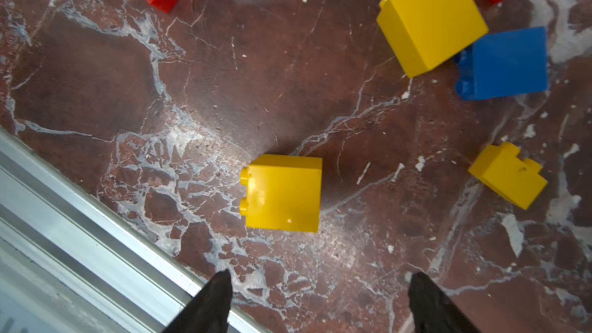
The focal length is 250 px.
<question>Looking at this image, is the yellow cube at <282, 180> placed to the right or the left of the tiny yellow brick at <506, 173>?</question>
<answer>left</answer>
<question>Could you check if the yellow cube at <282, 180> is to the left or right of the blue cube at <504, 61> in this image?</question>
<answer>left</answer>
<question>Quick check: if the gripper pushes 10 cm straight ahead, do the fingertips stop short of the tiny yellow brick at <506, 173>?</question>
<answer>no</answer>
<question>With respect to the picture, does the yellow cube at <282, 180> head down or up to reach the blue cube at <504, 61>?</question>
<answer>up</answer>
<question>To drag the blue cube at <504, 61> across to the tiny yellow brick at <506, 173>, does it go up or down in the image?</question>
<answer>down</answer>
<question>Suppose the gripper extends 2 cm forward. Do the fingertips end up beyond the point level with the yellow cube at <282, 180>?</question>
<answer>no</answer>
